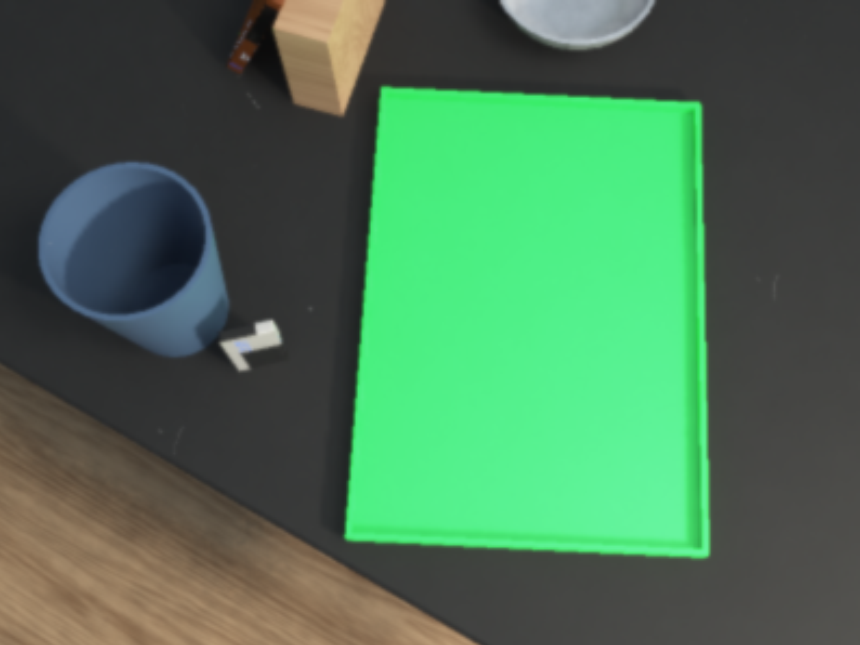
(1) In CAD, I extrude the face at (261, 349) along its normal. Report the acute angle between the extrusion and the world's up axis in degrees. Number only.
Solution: 90
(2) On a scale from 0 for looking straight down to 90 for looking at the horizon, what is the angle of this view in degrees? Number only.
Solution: 20
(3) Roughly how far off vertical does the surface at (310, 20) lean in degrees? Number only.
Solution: 90
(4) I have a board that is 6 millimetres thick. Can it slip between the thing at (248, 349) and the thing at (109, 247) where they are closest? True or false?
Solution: true
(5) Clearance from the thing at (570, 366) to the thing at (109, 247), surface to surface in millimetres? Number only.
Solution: 82
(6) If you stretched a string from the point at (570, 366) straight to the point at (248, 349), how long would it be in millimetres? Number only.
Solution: 190
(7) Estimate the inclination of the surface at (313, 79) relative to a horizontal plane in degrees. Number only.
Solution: 90
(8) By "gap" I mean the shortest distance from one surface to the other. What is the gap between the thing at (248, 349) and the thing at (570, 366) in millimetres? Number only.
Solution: 43
